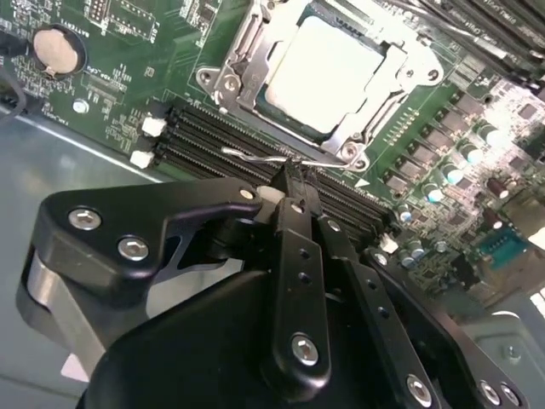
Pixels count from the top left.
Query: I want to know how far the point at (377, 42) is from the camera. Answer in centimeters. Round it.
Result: The depth is 15cm.
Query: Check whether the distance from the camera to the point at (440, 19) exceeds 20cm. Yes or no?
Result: no
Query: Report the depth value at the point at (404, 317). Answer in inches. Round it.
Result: Around 4in.
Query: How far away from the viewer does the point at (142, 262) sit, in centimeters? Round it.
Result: I'd say 7cm.
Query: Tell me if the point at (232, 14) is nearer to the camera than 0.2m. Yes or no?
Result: yes
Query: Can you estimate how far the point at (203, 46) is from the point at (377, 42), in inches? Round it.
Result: It's about 3in.
